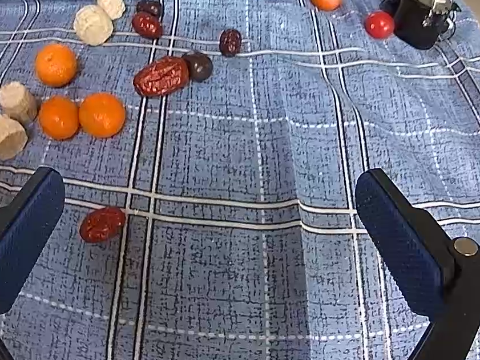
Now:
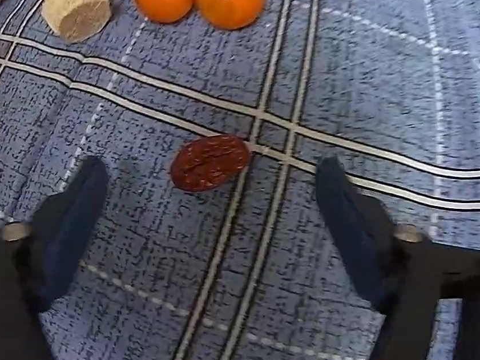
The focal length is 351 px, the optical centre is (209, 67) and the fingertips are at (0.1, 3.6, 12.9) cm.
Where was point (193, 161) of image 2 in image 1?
[91, 224]
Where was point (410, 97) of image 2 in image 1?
[235, 161]
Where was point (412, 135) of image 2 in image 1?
[238, 186]
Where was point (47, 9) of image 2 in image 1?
out of view
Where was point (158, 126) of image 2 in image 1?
[69, 207]
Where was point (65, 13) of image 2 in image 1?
out of view
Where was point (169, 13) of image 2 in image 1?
[64, 134]
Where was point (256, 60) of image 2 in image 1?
[124, 156]
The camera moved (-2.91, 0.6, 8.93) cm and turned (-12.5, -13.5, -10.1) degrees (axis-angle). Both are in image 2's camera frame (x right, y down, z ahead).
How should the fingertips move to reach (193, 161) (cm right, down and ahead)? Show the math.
Same point in image 1: (91, 224)
Lens distortion: too large to triangulate
Depth by eye ~ 12.5 cm
Right of the camera = (x - centre x) * depth / focal length = (193 - 209) * 12.5 / 351 = -0.6 cm
Down from the camera = (y - centre y) * depth / focal length = (161 - 67) * 12.5 / 351 = 3.3 cm
Offset = (right, down, depth) - fingertips = (-0.6, 3.3, 12.5) - (0.1, 3.6, 12.9) = (-0.7, -0.3, -0.4) cm
Between the fingers? yes
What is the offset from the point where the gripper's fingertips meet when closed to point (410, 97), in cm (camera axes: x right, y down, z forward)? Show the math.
Same point in image 1: (235, 161)
Lens distortion: too large to triangulate
Depth by eye ~ 14.8 cm
Right of the camera ~ 9.6 cm
Down from the camera ~ 1.4 cm
Offset = (right, down, depth) - fingertips = (9.6, 1.4, 14.8) - (0.1, 3.6, 12.9) = (9.5, -2.2, 1.9) cm
Between the fingers? no
